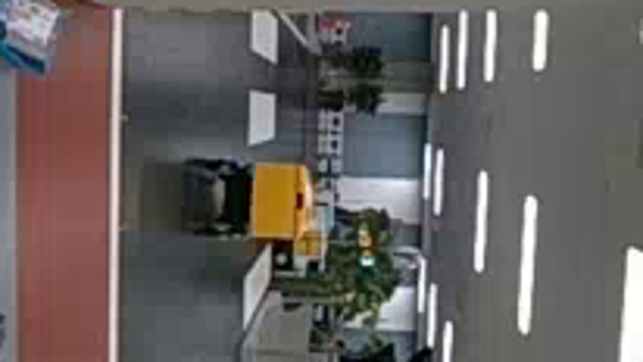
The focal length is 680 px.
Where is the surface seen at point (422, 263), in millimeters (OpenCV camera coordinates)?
(1909, 1567, 13196)

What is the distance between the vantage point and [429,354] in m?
6.882

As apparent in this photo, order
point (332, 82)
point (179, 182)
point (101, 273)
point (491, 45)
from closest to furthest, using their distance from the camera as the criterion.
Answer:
point (101, 273)
point (179, 182)
point (491, 45)
point (332, 82)

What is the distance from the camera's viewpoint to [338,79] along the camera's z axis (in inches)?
568.60

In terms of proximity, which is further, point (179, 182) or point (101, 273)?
point (179, 182)

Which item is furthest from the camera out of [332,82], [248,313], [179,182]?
[332,82]

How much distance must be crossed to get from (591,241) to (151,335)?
3043 millimetres

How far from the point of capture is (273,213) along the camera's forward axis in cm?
487.4

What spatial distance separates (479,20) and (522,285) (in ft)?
13.767

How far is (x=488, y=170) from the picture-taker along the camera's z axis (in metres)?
8.551

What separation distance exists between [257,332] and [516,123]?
350.5 centimetres

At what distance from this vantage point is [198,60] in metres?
4.523

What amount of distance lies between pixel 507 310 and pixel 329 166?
776.4cm

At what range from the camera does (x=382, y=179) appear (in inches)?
574.71

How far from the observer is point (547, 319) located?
586.1 centimetres

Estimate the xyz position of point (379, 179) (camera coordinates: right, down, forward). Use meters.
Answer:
(1.201, -0.048, 14.589)

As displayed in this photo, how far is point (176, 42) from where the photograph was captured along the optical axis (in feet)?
13.040

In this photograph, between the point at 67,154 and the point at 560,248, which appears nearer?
the point at 67,154

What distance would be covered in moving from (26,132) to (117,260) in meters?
1.074

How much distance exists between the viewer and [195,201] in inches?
182.59

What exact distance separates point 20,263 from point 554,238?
4.574 m

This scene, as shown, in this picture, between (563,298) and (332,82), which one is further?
(332,82)

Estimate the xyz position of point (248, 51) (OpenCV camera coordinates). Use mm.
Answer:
(-716, -1257, 6472)
